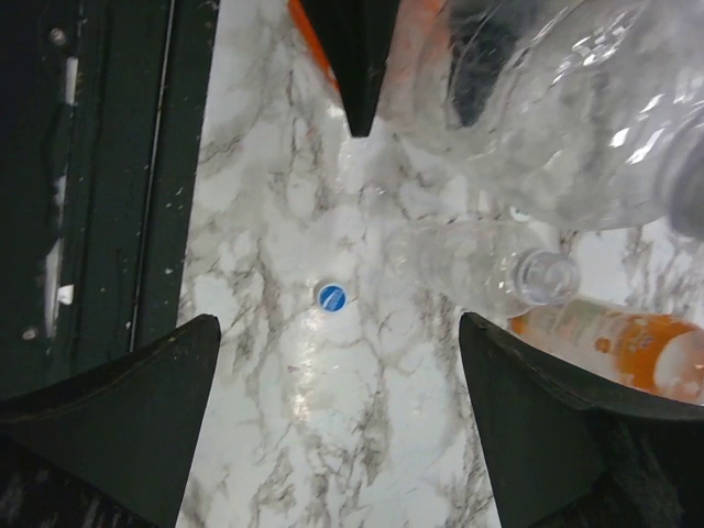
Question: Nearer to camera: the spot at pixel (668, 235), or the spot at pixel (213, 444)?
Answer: the spot at pixel (213, 444)

